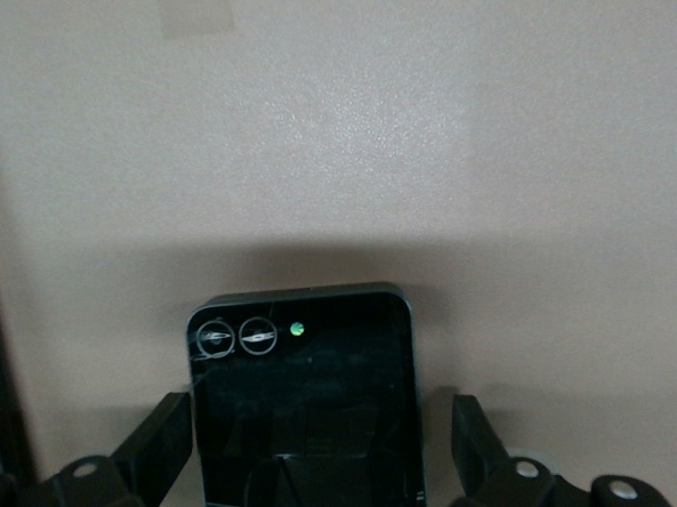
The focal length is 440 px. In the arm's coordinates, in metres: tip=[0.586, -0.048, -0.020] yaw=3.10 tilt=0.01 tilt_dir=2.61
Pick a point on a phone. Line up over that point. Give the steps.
Phone: at (307, 418)
Spot straight below the gripper: (322, 405)
Gap right in the picture ≈ -0.003 m
Gap up in the picture ≈ 0.009 m, after correcting for the viewing angle (in raw pixels, the point is below the landing spot)
Picture right, in the arm's axes = (cos(yaw), sin(yaw)) = (cos(3.10), sin(3.10)) = (-0.999, 0.042)
Picture up, in the arm's axes = (-sin(yaw), cos(yaw)) = (-0.042, -0.999)
Move = gap right × picture right + gap up × picture up = -0.003 × (-0.999, 0.042) + 0.009 × (-0.042, -0.999) = (0.003, -0.009) m
Goal = tip + move = (0.586, -0.048) + (0.003, -0.009) = (0.589, -0.057) m
Distance to move = √(0.003² + (-0.009)²) = 0.009 m
Lined up already (within 0.02 m)? 0.009 < 0.02, so yes
